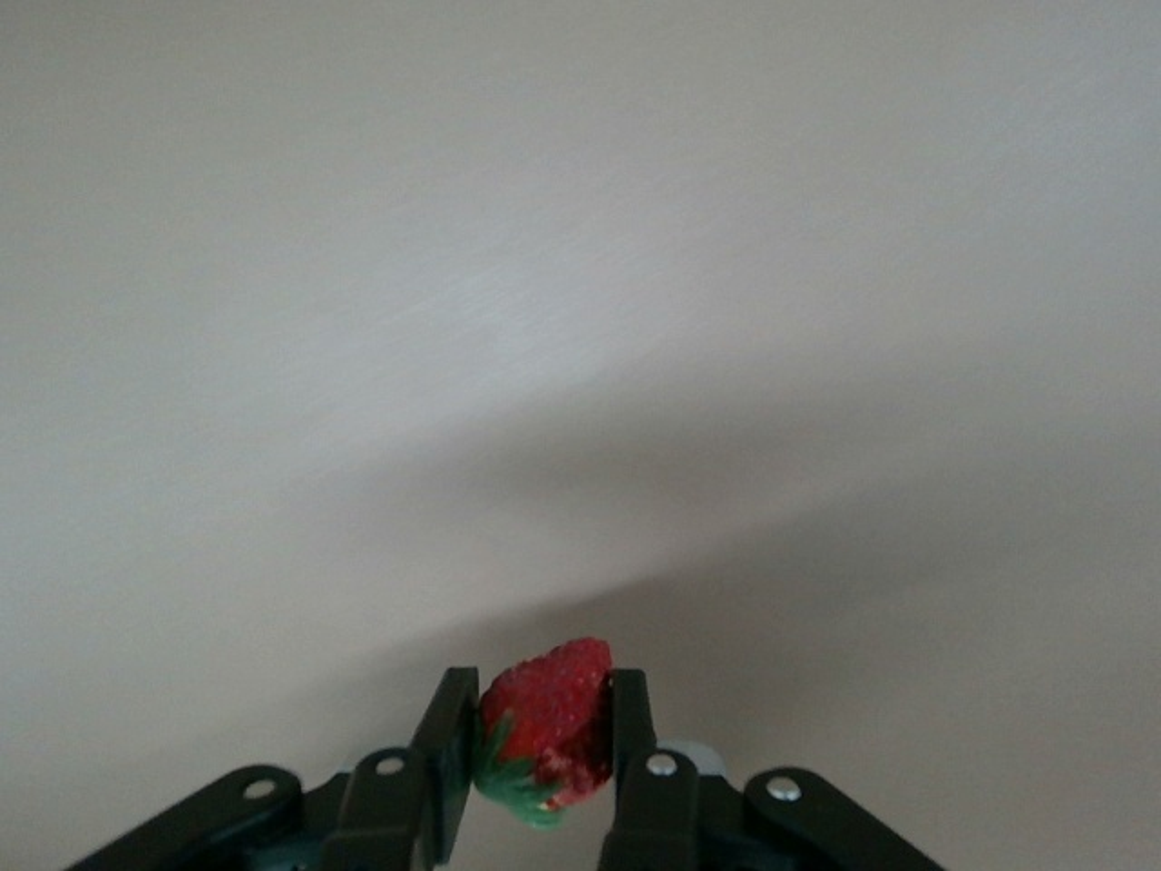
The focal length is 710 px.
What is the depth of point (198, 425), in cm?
21.5
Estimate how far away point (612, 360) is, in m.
0.214
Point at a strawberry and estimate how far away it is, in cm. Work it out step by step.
Pixel: (545, 730)
Edges: (541, 826), (544, 654)
Apparent span = √((544 − 541)² + (826 − 654)²) = 172 px
True span ≈ 3.4 cm
Distance = focal length × true span / apparent span = 710 × 3.4 / 172 = 14.0 cm
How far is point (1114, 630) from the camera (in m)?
0.222
